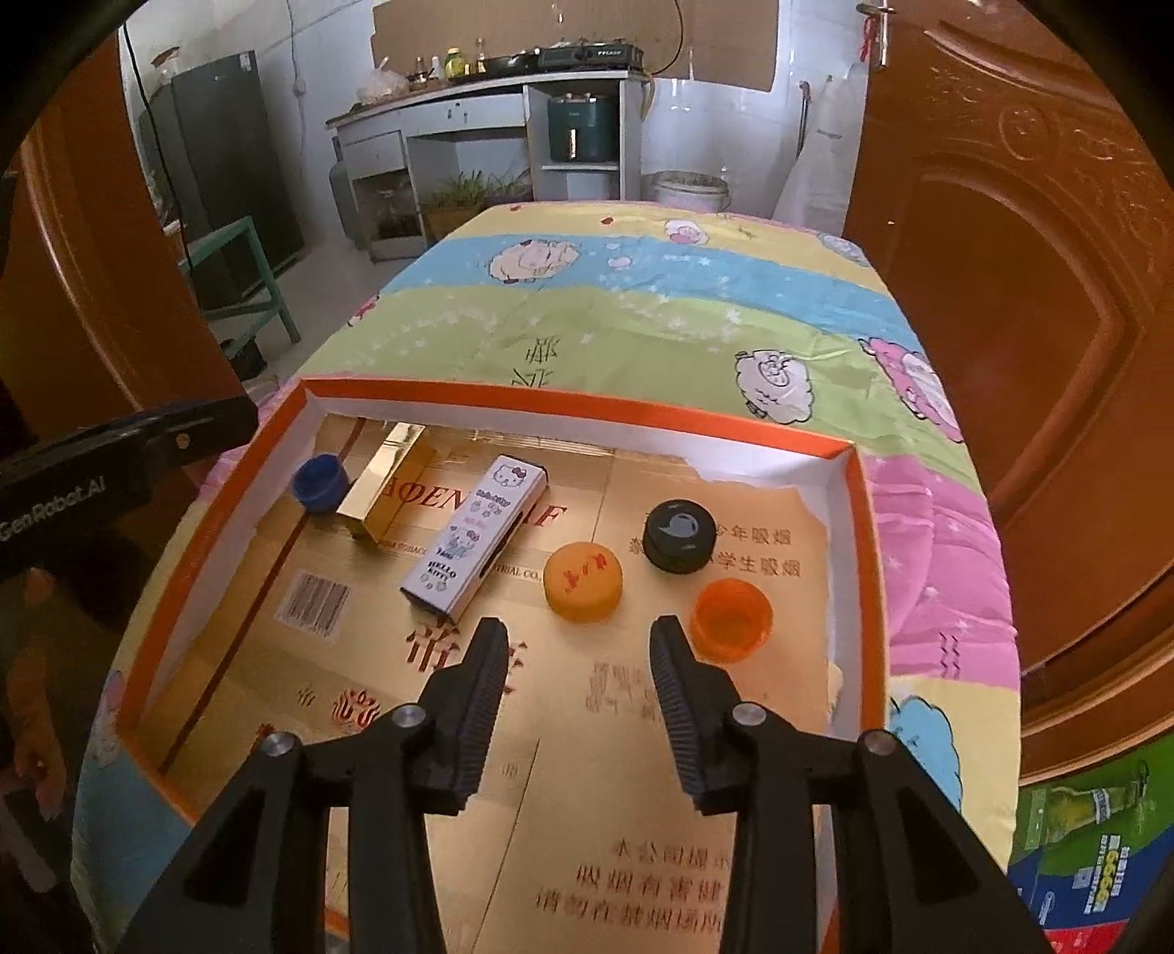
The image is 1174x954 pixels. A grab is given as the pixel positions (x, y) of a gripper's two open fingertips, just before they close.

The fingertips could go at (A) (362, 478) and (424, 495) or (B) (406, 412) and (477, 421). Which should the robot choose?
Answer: A

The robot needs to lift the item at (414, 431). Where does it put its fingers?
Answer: [[346, 482], [443, 489]]

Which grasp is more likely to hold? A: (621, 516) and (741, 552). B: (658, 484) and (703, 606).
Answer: A

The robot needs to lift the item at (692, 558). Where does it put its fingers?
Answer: [[619, 525], [737, 553]]

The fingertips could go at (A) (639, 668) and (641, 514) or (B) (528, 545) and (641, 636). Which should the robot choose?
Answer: B

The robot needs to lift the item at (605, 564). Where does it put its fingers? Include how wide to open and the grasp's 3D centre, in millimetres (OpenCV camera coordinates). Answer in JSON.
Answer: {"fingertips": [[571, 658], [594, 520]], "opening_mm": 60, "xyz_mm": [0, 28, 171]}

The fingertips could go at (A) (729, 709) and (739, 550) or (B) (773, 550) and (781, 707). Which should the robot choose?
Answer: A

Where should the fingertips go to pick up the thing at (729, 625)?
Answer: [[671, 588], [784, 658]]

